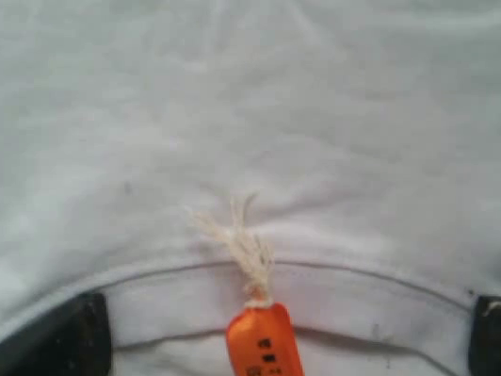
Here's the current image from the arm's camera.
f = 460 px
<question>Tell me how far the end effector's fingertips are from the orange neck tag at pixel (270, 372). In centimeters, please.</question>
<answer>2 cm</answer>
<question>From fingertips to the ribbed neckband at pixel (364, 301), what's the distance? In centimeters, please.</question>
<answer>2 cm</answer>
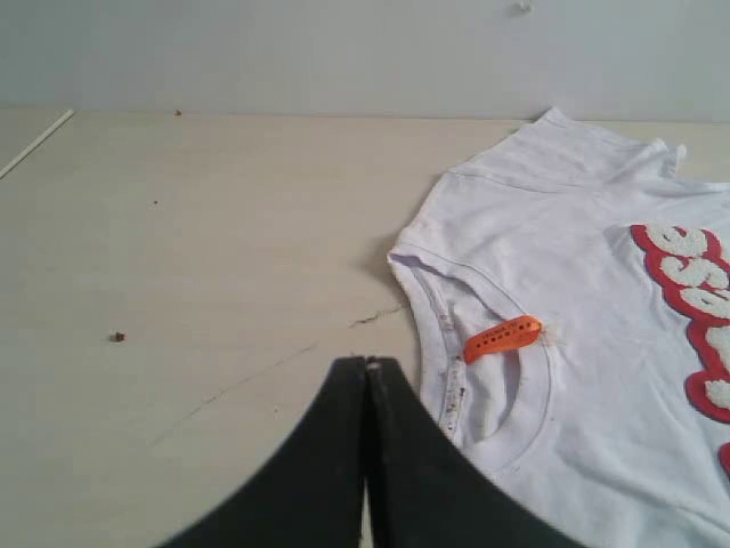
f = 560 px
<question>Tell me how far the end effector's fingertips are from the collar. In centimeters, please.</question>
<answer>24 cm</answer>
<question>From fingertips to the orange neck tag, what's the distance? In centimeters, please.</question>
<answer>25 cm</answer>
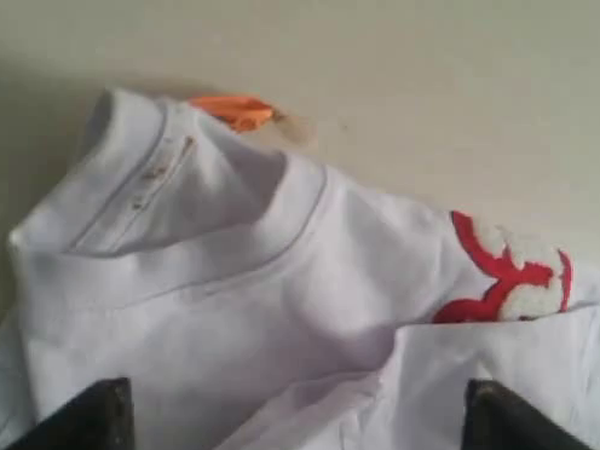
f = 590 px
<question>Tell me how far the end effector's fingertips are from the orange neck tag at pixel (234, 111). In centimeters, please.</question>
<answer>15 cm</answer>
<question>From fingertips to the ribbed collar at pixel (190, 242), what's the distance? In centimeters, please.</question>
<answer>11 cm</answer>
